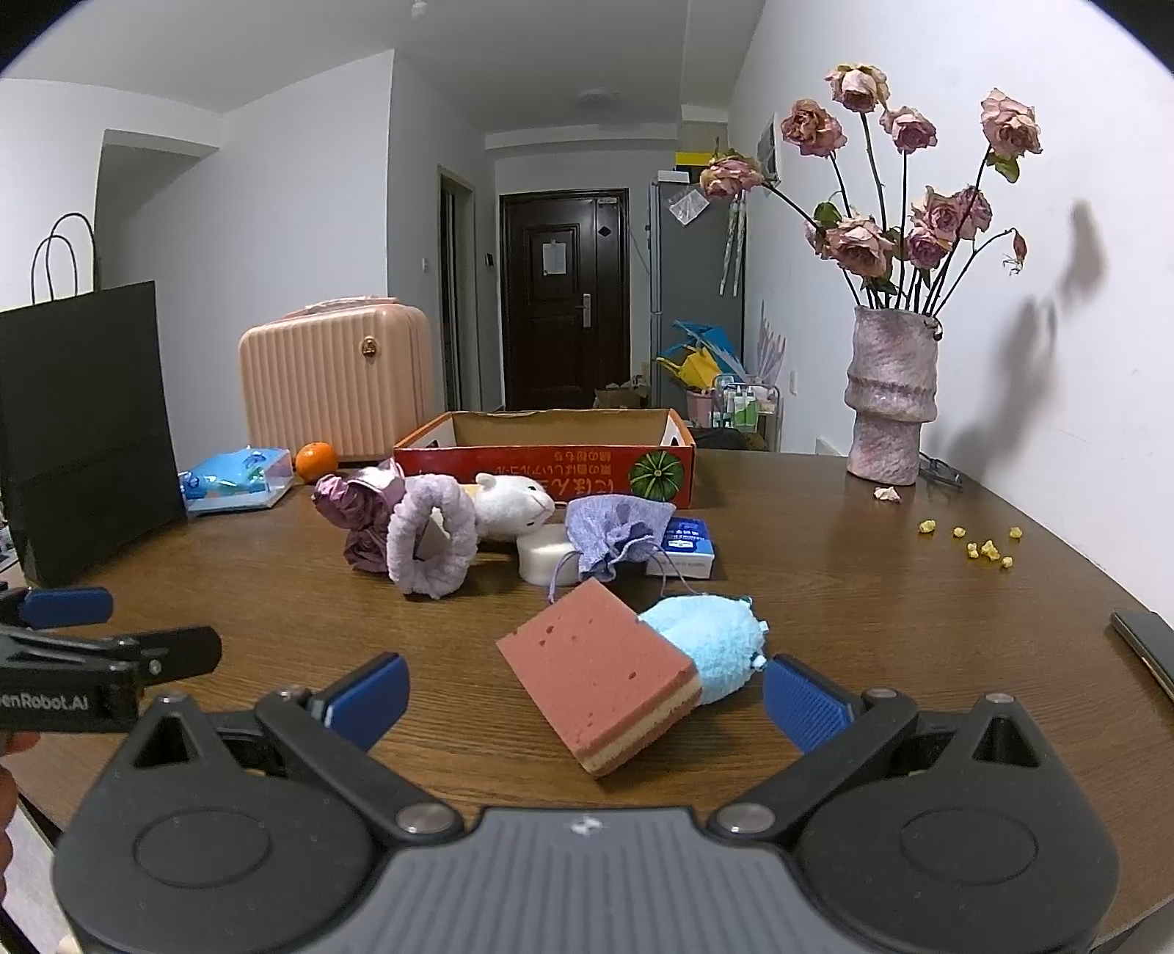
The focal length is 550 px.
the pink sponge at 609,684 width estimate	2.6 inches.
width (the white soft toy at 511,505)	2.4 inches.
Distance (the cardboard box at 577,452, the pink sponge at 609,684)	13.4 inches.
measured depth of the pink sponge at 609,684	9.8 inches.
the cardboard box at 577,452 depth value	21.8 inches.
